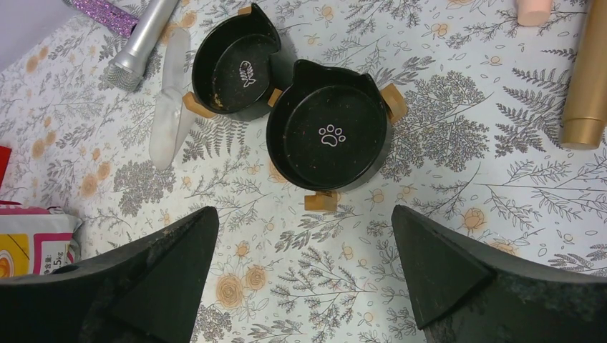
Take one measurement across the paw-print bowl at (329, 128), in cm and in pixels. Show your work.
Actual span ≈ 13.2 cm
Opposite edges: (274, 105), (387, 153)
Span in pixels = sqrt((387 - 274)^2 + (153 - 105)^2) = 123 px
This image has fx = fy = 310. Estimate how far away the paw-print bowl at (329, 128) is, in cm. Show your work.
Distance from the camera = focal length * actual span / span in pixels = 310 * 13.2 / 123 = 33.3 cm
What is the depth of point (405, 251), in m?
0.135
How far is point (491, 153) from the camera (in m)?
0.298
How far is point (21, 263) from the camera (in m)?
0.411
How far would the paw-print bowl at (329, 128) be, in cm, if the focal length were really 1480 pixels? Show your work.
Distance from the camera = focal length * actual span / span in pixels = 1480 * 13.2 / 123 = 158.8 cm
